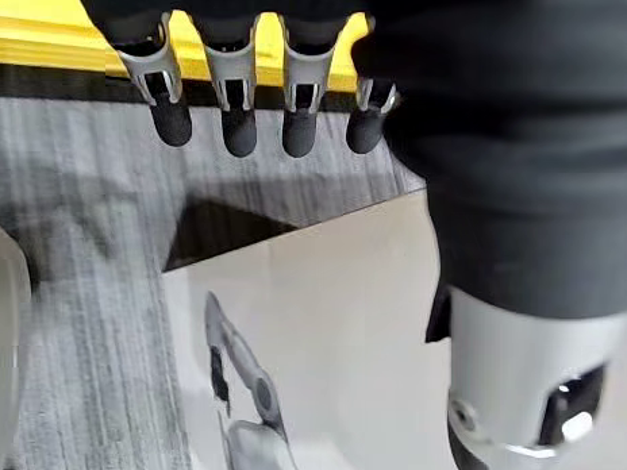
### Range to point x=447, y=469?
Approx. 7.6 in.

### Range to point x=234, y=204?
Approx. 25.9 in.

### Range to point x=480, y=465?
Approx. 3.3 in.

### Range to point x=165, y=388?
Approx. 21.3 in.

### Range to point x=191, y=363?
Approx. 19.8 in.

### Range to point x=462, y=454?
Approx. 3.4 in.

